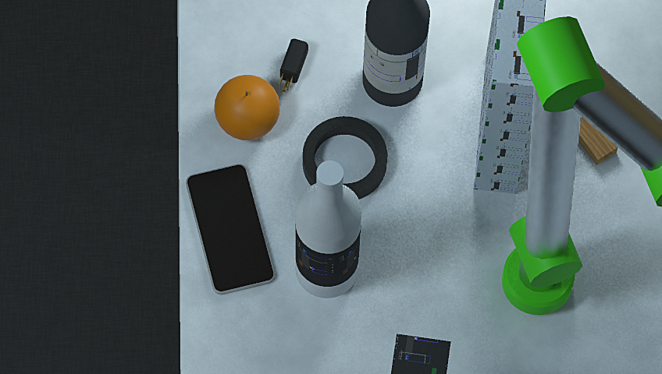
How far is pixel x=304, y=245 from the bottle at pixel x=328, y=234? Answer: 0.06 meters
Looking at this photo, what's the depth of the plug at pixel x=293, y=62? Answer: 3.22 meters
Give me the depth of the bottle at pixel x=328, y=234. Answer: 2.95 meters
